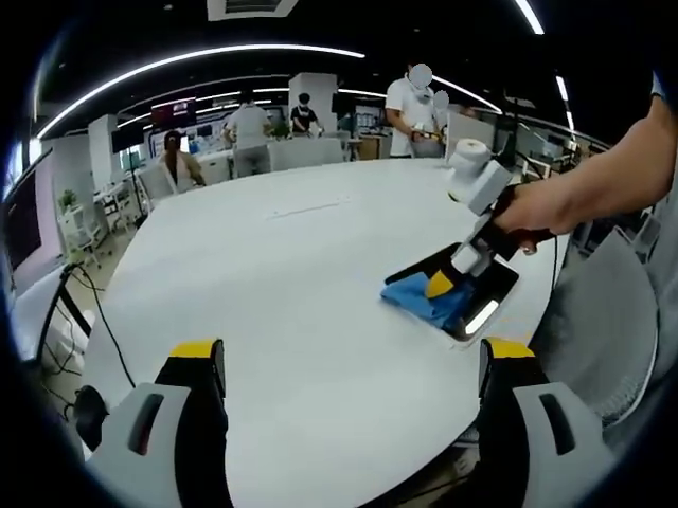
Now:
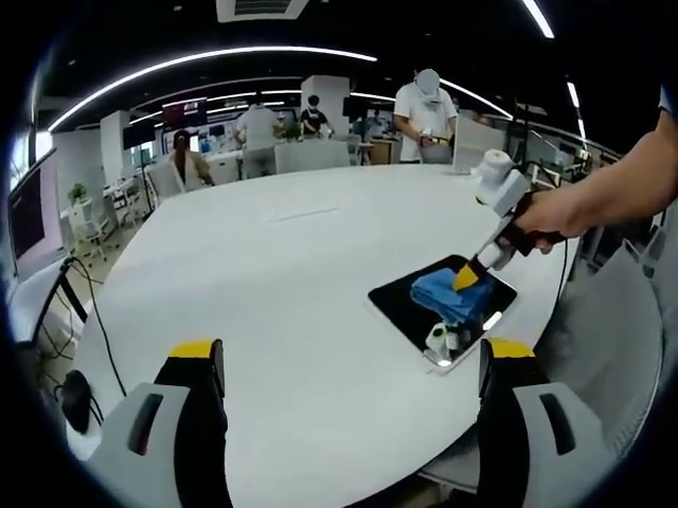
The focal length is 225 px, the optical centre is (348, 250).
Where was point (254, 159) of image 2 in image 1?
[246, 158]
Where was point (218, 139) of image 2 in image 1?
[206, 139]
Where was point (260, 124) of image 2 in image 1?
[250, 122]
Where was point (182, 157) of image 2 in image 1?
[174, 158]
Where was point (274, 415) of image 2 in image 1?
[305, 407]
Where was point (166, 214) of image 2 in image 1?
[163, 215]
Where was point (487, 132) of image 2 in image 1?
[475, 125]
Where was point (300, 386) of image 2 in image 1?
[327, 376]
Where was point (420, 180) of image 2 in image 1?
[413, 174]
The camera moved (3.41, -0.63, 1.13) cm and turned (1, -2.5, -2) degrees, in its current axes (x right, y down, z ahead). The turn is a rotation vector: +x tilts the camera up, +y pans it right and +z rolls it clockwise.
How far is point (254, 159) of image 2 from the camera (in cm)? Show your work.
In image 1: (246, 158)
Lens distortion: too large to triangulate
Depth by eye ≈ 220.0 cm
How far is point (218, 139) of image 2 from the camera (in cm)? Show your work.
In image 1: (206, 139)
Lens distortion: too large to triangulate
Depth by eye ≈ 442.2 cm
